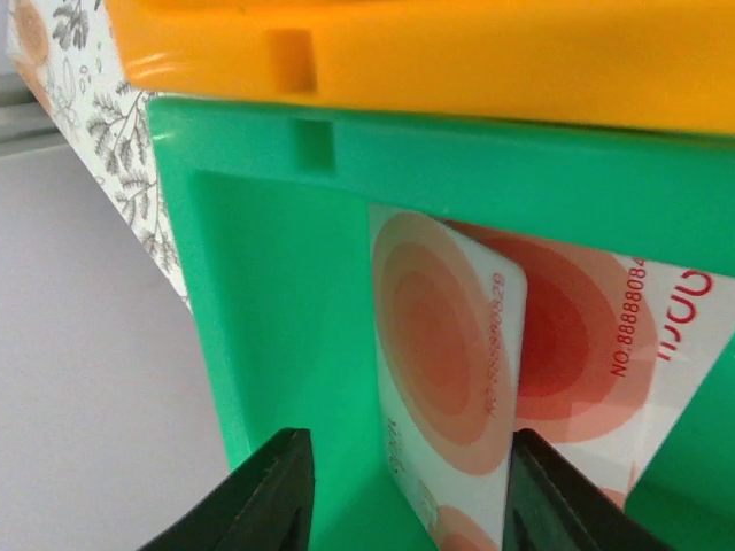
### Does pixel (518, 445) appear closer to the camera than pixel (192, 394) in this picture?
Yes.

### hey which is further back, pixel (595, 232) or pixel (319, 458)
pixel (319, 458)

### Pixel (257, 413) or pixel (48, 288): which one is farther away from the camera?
pixel (48, 288)

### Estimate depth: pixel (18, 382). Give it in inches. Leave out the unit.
9.6

